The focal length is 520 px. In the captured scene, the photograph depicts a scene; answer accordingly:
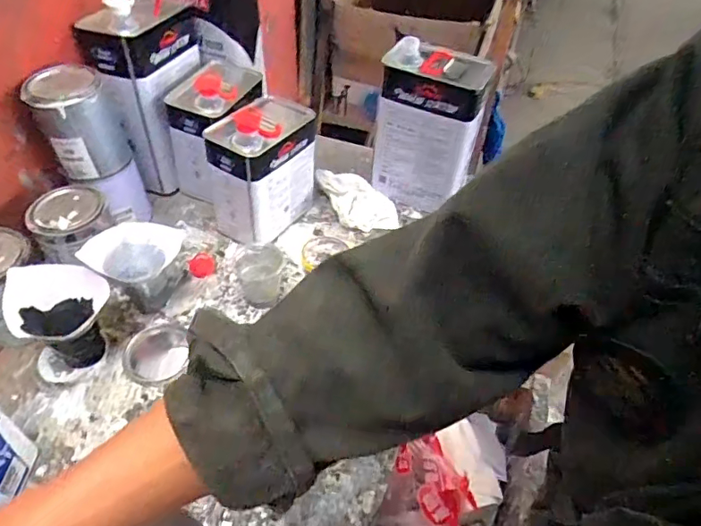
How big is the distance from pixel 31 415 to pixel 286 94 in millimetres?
851

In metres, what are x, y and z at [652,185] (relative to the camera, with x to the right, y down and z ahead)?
(0.138, -0.035, 0.238)

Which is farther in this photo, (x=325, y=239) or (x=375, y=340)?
(x=325, y=239)

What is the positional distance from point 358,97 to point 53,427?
979 mm

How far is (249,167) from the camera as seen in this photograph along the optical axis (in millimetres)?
756

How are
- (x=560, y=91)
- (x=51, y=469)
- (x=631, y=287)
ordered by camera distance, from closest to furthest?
(x=631, y=287)
(x=51, y=469)
(x=560, y=91)

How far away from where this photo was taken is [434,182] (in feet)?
3.00

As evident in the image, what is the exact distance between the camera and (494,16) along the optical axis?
1.12 m

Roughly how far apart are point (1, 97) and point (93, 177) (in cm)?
15.1

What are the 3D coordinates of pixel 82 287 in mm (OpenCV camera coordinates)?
(-351, 32, 682)

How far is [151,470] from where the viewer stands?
25.9 cm

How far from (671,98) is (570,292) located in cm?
10.0

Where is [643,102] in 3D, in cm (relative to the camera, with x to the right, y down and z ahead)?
(13.8, -7.6, 24.6)

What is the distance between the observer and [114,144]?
780 millimetres

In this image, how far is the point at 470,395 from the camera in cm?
28.3

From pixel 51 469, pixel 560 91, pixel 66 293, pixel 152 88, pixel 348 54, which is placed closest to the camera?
pixel 51 469

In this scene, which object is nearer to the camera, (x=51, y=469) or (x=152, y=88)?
(x=51, y=469)

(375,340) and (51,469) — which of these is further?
(51,469)

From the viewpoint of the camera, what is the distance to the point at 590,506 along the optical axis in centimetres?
32.2

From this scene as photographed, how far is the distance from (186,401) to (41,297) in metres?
0.51

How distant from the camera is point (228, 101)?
835 millimetres

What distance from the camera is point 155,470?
26.0cm

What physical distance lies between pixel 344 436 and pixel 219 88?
70.2 centimetres
